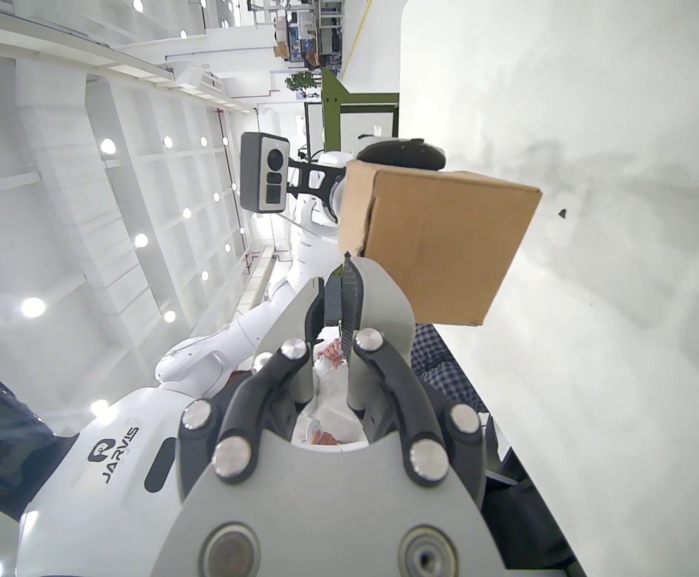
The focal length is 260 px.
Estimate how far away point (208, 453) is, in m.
0.061
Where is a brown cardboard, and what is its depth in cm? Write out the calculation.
Position in the image: (448, 235)
Opposite edges: (423, 322), (445, 172)
Apparent span = sqrt((445 - 423)^2 + (322 - 172)^2) = 152 px
Real span ≈ 8.9 cm
Depth = focal length * real span / apparent span = 260 * 8.9 / 152 = 15.2 cm
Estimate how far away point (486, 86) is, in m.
0.278
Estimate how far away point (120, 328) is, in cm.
355.1
